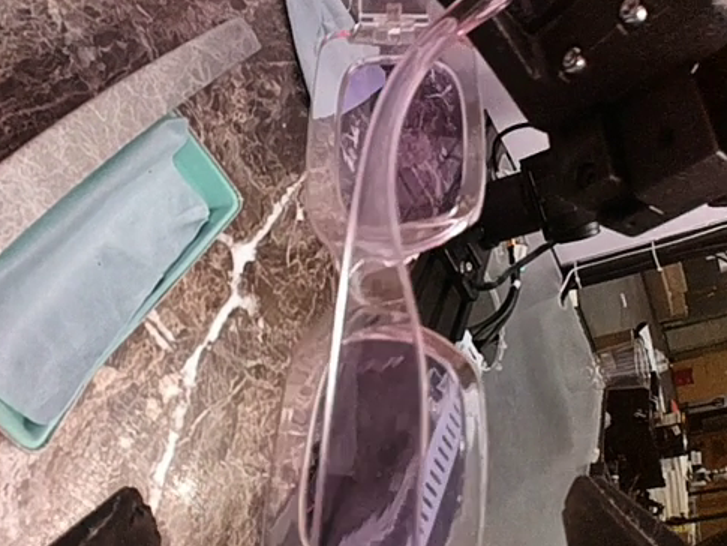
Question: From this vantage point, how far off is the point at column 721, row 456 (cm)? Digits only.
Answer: 351.5

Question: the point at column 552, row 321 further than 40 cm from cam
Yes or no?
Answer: Yes

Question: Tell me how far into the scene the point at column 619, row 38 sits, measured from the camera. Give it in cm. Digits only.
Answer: 9.9

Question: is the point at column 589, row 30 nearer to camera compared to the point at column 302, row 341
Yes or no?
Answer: Yes

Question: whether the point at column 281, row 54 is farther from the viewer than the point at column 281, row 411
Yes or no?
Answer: Yes

